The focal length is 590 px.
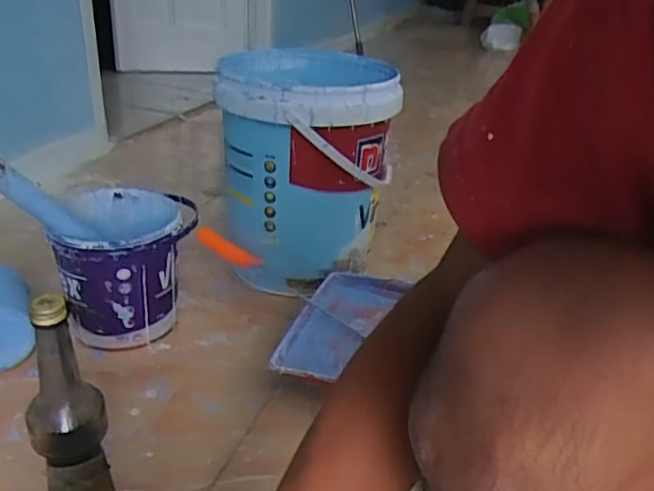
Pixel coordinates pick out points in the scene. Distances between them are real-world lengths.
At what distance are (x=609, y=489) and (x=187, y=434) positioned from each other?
621 mm

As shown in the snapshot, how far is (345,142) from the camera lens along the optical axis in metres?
0.919

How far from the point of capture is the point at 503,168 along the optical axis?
269 millimetres

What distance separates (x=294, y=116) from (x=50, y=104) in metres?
1.240

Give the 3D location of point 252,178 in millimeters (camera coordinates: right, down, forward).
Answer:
(-122, -110, 972)

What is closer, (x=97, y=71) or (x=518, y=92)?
(x=518, y=92)

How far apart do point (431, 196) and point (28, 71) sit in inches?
47.20

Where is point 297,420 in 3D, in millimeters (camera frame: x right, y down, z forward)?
(-39, 232, 784)

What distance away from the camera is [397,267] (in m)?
1.148

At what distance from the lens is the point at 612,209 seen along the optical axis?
239 millimetres

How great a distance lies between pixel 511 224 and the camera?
270 millimetres

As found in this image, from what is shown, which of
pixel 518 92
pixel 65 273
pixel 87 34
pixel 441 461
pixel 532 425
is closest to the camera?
pixel 532 425

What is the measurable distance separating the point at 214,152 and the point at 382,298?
918 mm

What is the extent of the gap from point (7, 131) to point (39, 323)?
1.641m

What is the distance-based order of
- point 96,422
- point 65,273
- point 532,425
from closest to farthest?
point 532,425, point 96,422, point 65,273

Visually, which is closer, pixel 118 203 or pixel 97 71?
pixel 118 203

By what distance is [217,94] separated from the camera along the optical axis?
0.943m

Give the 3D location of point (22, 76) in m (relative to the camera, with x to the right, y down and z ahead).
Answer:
(-0.882, -0.490, 1.717)

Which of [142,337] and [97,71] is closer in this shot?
[142,337]

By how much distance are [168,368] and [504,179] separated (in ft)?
2.305

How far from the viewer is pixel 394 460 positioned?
37.9 cm

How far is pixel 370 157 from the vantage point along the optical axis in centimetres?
97.7

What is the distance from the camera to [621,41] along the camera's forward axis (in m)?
0.212
